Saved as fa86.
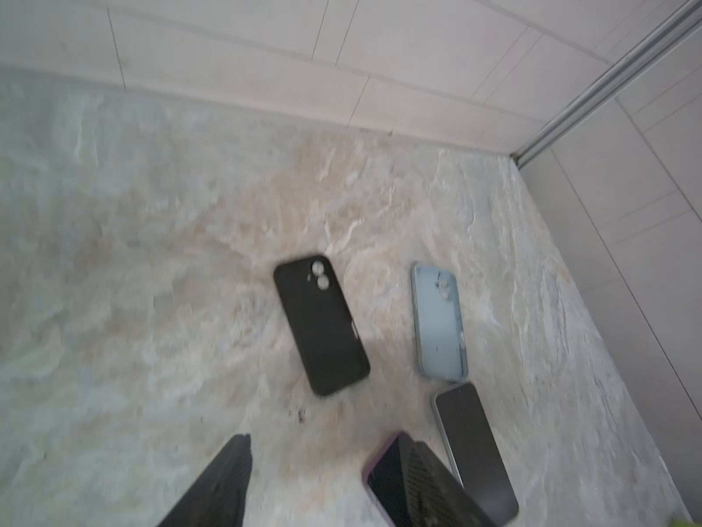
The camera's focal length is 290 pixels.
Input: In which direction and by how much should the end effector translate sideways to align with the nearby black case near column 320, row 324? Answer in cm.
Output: 0.6 centimetres left
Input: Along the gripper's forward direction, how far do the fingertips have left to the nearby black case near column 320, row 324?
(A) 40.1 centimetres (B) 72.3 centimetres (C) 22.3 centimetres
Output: (C) 22.3 centimetres
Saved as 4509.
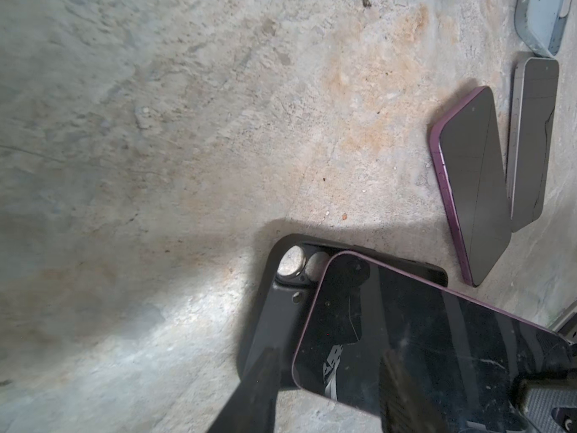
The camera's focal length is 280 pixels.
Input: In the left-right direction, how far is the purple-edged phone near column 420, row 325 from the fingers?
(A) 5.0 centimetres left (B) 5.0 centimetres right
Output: (B) 5.0 centimetres right
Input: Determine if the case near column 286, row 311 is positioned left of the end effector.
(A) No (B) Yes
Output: (B) Yes
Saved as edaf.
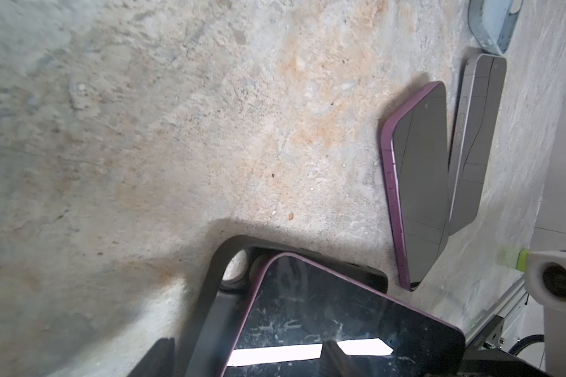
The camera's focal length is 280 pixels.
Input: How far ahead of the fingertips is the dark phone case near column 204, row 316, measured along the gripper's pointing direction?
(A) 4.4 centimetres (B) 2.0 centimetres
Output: (B) 2.0 centimetres
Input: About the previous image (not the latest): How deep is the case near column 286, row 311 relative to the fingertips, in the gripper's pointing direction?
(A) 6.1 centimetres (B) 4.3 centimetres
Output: (B) 4.3 centimetres
